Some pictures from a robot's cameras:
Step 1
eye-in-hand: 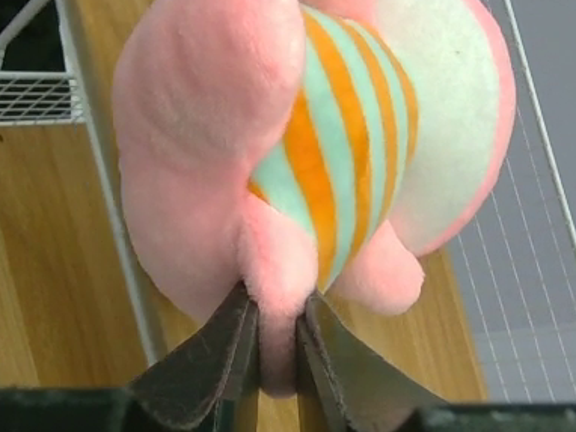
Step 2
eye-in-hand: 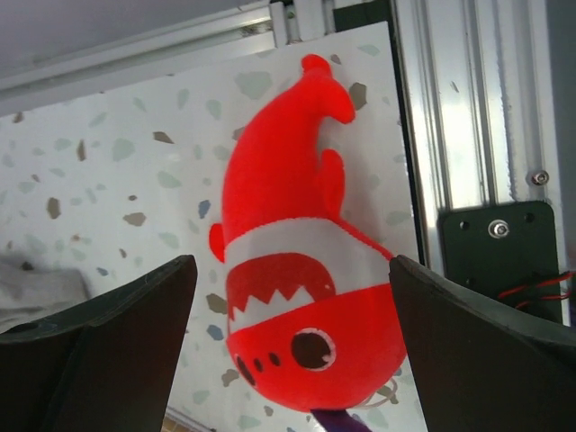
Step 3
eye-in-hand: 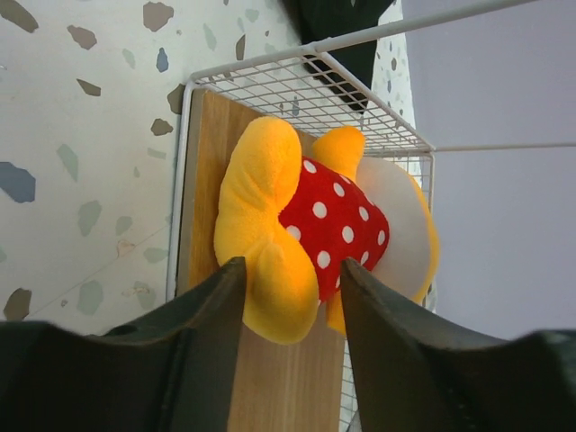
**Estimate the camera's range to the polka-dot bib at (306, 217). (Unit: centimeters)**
16.4 cm

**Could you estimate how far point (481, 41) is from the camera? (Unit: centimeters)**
43.1 cm

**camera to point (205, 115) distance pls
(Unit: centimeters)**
18.5 cm

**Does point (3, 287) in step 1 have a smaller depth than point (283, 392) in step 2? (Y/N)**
N

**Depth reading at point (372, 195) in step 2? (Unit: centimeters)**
25.8 cm

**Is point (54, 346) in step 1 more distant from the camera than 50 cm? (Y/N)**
N

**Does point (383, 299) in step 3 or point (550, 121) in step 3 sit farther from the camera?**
Point (550, 121) in step 3

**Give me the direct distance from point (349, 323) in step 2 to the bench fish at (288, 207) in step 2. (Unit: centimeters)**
7.1 cm

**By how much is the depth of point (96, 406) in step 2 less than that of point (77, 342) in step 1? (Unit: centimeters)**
26.5 cm

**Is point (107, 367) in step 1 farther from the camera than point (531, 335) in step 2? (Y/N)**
Y

